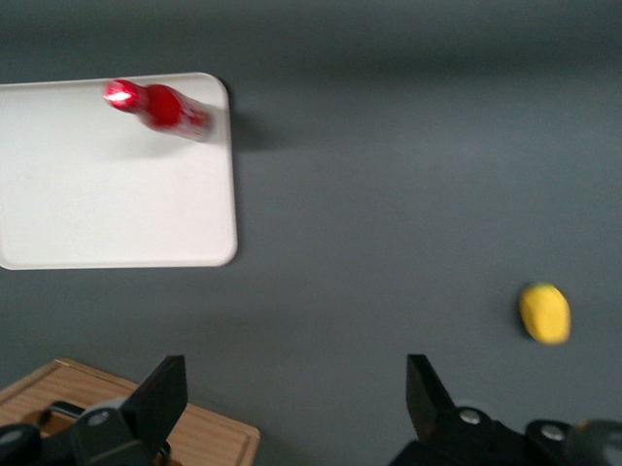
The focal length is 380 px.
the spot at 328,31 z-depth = 0.496 m.
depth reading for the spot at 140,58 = 0.515 m.
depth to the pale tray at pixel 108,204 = 0.547 m.
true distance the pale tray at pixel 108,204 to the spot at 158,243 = 0.094 m.
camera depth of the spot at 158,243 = 0.550 m.
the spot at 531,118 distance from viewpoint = 0.498 m.
